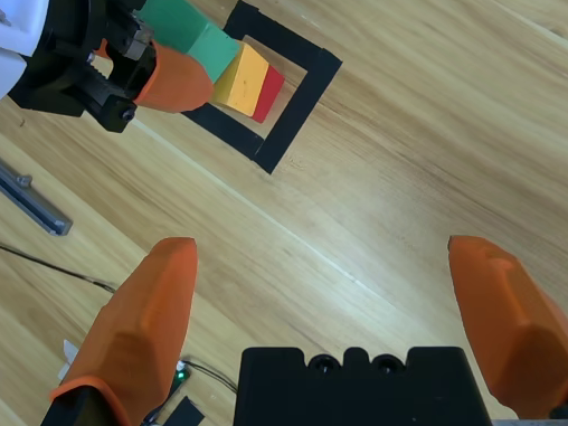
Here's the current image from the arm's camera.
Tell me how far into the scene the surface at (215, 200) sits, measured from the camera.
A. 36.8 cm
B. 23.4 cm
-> A. 36.8 cm
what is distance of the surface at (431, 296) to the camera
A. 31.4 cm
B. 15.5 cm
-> A. 31.4 cm
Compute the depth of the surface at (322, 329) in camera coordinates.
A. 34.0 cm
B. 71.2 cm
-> A. 34.0 cm
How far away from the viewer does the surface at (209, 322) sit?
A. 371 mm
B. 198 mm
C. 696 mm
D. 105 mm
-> A. 371 mm
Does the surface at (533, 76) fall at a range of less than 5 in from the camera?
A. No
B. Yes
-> A. No
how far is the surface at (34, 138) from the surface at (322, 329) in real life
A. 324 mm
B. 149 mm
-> A. 324 mm
